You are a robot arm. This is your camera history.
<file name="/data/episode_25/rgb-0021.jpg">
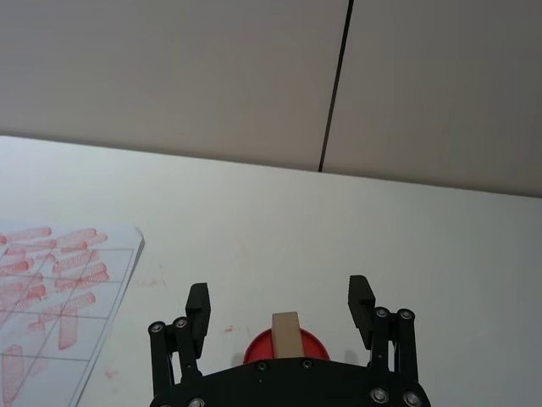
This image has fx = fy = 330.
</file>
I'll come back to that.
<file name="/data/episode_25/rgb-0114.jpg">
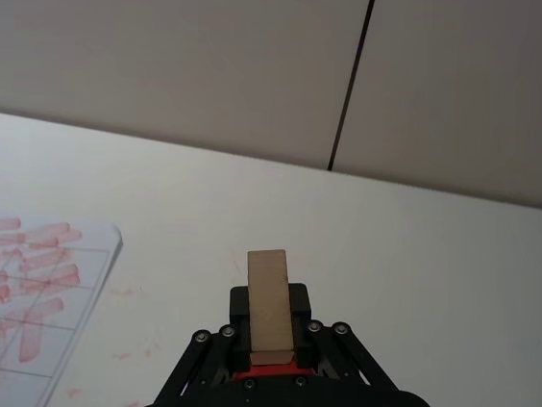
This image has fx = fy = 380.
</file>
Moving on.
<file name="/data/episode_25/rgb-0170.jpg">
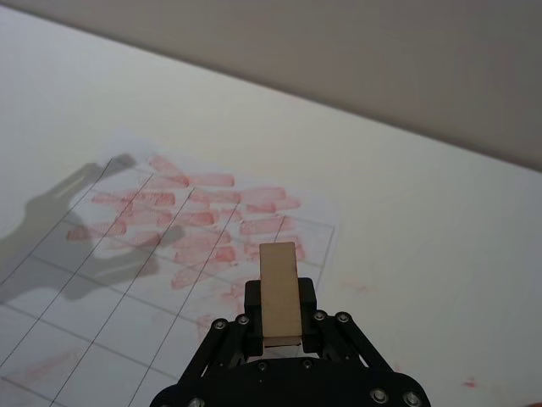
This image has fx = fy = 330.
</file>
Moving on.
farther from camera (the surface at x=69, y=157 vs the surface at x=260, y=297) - the surface at x=69, y=157
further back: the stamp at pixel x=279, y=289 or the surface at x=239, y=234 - the surface at x=239, y=234
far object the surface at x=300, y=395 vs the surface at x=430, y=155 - the surface at x=430, y=155
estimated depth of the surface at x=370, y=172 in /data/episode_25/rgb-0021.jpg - 43.8 cm
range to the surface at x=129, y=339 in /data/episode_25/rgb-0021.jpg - 26.4 cm
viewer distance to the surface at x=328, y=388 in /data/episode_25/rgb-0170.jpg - 9.9 cm
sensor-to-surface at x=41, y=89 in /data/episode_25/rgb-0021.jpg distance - 41.7 cm
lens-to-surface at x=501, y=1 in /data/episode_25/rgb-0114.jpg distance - 31.0 cm
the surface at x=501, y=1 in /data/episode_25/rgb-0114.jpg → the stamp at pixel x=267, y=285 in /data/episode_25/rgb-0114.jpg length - 31.4 cm
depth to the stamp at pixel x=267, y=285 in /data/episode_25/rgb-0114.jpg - 16.0 cm
